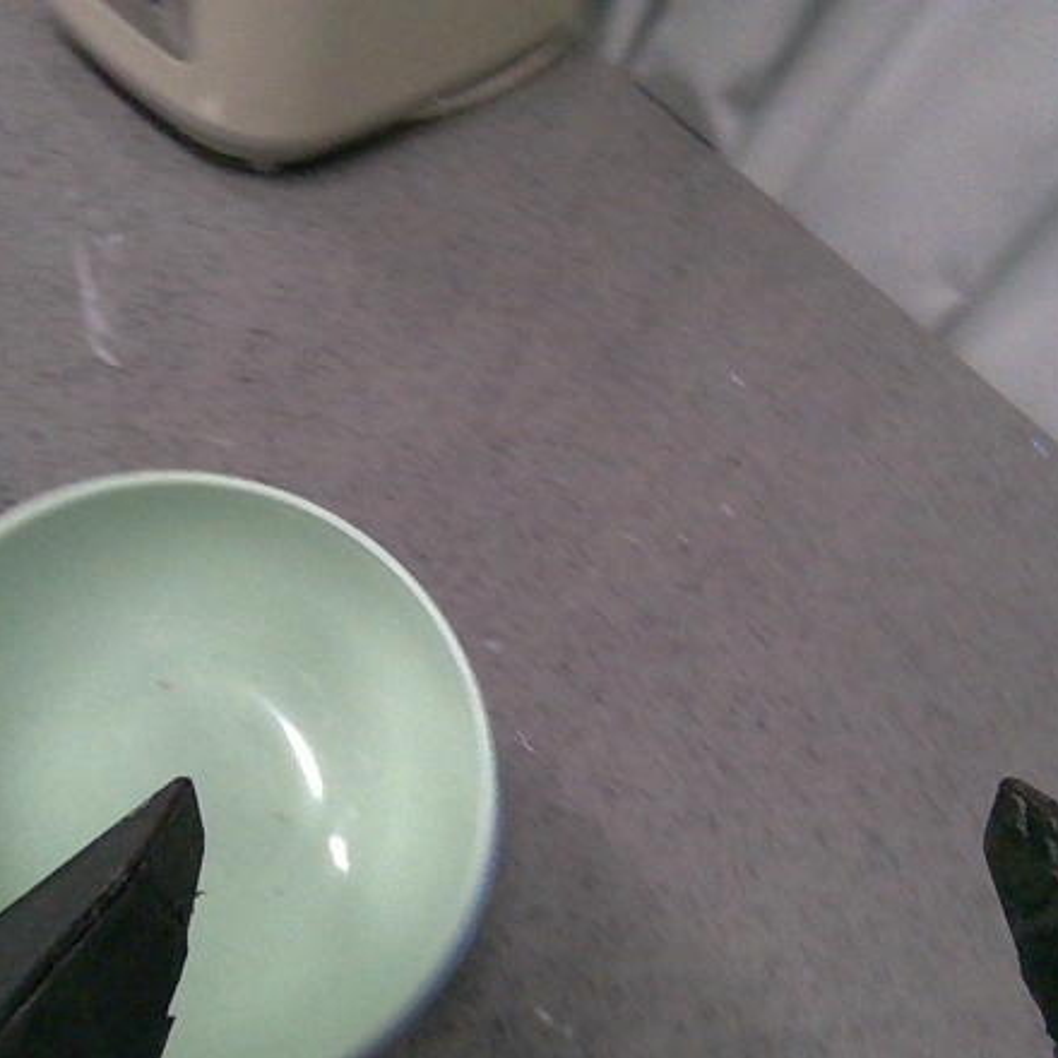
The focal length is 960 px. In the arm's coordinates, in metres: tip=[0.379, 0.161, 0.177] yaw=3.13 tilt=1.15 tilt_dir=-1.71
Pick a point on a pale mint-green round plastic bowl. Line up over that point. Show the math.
Pale mint-green round plastic bowl: pixel (140, 631)
Going straight down, the gripper lands at: (366, 1028)
Error right in the image ≈ -0.067 m
Error up in the image ≈ 0.101 m
Image right, in the arm's axes = (cos(yaw), sin(yaw)) = (cos(3.13), sin(3.13)) = (-1.000, 0.012)
Image up, in the arm's axes = (-sin(yaw), cos(yaw)) = (-0.012, -1.000)
Move = error right · image right + error up · image up = -0.067 · (-1.000, 0.012) + 0.101 · (-0.012, -1.000) = (0.066, -0.102) m
Target = tip + move = (0.379, 0.161) + (0.066, -0.102) = (0.445, 0.059) m
Distance to move = √(0.066² + (-0.102)²) = 0.121 m
Lined up already (within 0.02 m)? 0.121 ≥ 0.02, so no
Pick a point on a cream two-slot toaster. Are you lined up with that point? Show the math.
Cream two-slot toaster: pixel (272, 82)
Going straight down, the gripper lands at: (366, 1028)
Error right in the image ≈ -0.068 m
Error up in the image ≈ 0.338 m
Image right, in the arm's axes = (cos(yaw), sin(yaw)) = (cos(3.13), sin(3.13)) = (-1.000, 0.012)
Image up, in the arm's axes = (-sin(yaw), cos(yaw)) = (-0.012, -1.000)
Move = error right · image right + error up · image up = -0.068 · (-1.000, 0.012) + 0.338 · (-0.012, -1.000) = (0.064, -0.339) m
Target = tip + move = (0.379, 0.161) + (0.064, -0.339) = (0.443, -0.178) m
Distance to move = √(0.064² + (-0.339)²) = 0.345 m
Lined up (within 0.02 m)? 0.345 ≥ 0.02, so no
